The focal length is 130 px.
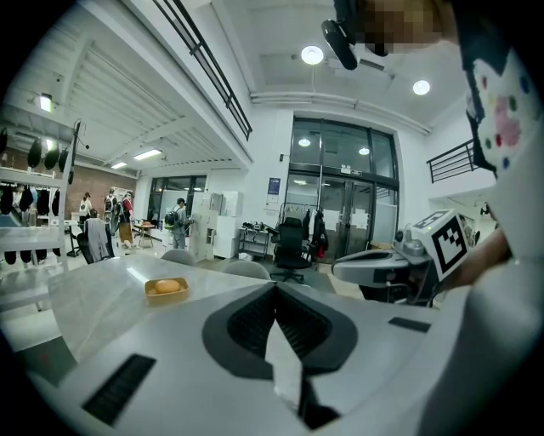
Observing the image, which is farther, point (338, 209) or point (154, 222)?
point (154, 222)

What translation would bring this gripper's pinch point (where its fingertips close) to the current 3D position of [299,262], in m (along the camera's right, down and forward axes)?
(0.428, 0.662, 1.828)

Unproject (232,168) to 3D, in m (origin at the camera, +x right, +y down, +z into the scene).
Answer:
(-1.129, -1.409, 3.398)

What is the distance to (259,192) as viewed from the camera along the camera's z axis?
3234mm

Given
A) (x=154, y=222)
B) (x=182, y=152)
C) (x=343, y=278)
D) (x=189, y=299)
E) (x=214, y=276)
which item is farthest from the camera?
(x=154, y=222)

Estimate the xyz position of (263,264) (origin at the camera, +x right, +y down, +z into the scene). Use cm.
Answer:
(-20.4, 104.4, 274.4)

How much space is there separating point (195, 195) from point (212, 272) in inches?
122.40

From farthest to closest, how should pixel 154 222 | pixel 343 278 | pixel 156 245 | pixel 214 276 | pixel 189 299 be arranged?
pixel 154 222 → pixel 156 245 → pixel 214 276 → pixel 189 299 → pixel 343 278

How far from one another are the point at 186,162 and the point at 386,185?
20.366 feet

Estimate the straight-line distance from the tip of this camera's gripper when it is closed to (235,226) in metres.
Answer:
2.90

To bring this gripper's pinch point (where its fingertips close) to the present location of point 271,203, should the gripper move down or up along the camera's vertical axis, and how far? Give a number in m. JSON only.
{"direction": "up", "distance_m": 0.400}

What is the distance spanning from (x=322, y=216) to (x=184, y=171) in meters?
4.48

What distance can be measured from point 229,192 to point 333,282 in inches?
119.54

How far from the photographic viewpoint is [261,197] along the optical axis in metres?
3.22

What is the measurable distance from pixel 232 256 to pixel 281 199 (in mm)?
1842

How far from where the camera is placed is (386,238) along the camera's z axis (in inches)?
114.43

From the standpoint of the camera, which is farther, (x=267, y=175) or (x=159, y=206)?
(x=159, y=206)

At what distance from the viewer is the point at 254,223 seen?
3.05 meters

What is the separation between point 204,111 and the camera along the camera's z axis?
1.34 meters

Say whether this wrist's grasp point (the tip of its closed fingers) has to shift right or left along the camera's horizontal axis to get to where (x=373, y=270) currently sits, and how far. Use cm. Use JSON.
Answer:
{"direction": "right", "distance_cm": 11.8}

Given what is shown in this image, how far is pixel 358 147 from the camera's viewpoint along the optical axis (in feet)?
10.46

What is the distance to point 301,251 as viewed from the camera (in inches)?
87.43

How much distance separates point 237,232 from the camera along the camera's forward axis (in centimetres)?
297.0

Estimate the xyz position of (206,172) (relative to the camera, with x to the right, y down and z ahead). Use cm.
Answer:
(-202.4, -140.7, 358.2)

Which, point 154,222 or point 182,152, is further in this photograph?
point 154,222

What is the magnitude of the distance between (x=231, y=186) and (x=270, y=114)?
2555 millimetres

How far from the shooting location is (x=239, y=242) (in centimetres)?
307.8
